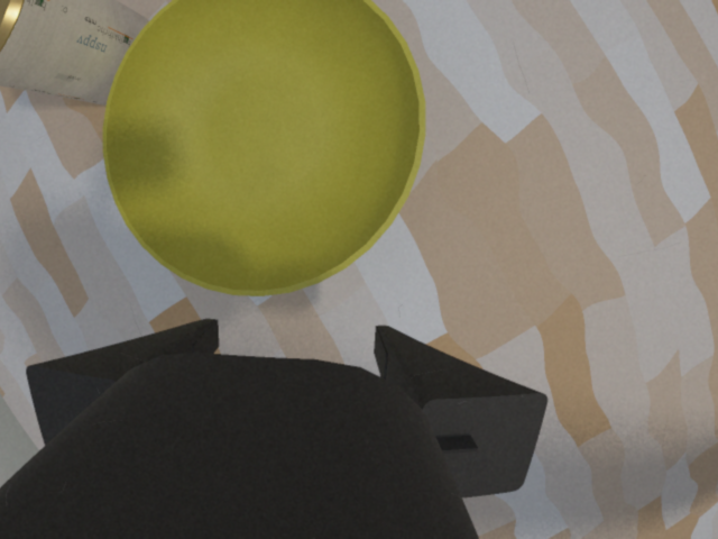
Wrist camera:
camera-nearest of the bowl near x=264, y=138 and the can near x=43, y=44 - The can
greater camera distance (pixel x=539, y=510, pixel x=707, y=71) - Pixel x=539, y=510
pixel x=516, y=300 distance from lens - 0.223 m
